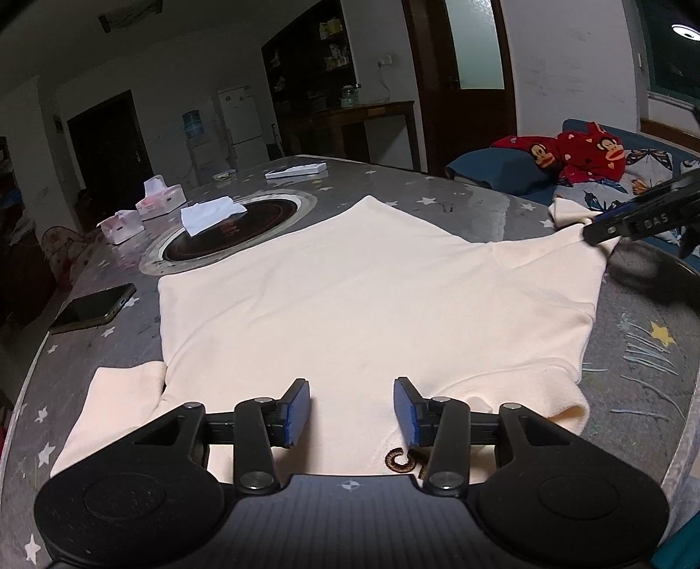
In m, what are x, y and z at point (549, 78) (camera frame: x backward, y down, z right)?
(-1.208, -1.271, 1.090)

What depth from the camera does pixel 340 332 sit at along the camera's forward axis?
0.704ft

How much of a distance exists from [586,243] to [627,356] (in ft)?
0.409

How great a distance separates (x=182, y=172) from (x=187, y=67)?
1.627 meters

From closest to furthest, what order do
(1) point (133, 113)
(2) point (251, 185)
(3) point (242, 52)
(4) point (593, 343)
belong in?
1. (4) point (593, 343)
2. (2) point (251, 185)
3. (1) point (133, 113)
4. (3) point (242, 52)

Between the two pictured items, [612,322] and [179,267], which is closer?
[612,322]

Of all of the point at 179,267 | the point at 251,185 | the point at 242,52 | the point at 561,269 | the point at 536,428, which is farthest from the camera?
the point at 242,52

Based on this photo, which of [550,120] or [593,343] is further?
[550,120]

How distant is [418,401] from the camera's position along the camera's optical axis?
11.0 centimetres

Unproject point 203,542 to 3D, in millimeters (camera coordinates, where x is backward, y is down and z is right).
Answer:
(-40, 39, -25)

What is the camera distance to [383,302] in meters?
0.234

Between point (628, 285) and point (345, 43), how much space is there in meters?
3.331

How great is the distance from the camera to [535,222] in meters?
0.320

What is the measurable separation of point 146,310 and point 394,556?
1.171 ft

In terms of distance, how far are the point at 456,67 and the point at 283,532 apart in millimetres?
2789

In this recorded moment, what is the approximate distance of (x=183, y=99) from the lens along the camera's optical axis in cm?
343.7

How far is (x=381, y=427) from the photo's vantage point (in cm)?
15.0

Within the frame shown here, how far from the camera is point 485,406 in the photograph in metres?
0.142

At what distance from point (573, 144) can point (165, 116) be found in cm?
474.7

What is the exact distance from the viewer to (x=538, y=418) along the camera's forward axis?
0.083 meters

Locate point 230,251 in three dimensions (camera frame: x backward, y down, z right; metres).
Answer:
(-0.392, -0.073, -0.156)

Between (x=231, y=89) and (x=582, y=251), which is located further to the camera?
(x=231, y=89)

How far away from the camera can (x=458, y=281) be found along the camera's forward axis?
0.776 ft
